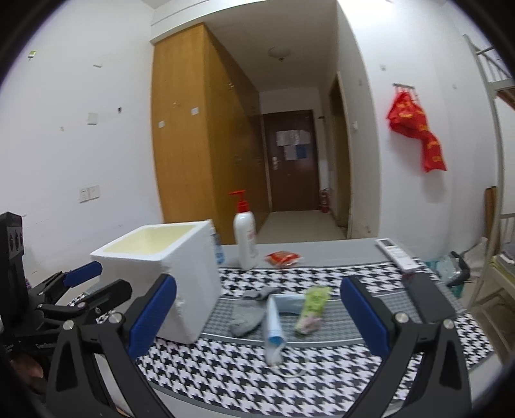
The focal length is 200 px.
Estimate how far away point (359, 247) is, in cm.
53.1
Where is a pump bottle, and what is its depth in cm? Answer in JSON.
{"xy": [245, 240], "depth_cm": 47.6}
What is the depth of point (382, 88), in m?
0.962
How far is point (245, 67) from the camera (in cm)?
233.0
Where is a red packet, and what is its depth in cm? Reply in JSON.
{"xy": [282, 258], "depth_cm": 49.3}
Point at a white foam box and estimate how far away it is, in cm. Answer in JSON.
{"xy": [192, 284], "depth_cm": 28.5}
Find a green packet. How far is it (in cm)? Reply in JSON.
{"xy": [314, 305], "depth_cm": 27.0}
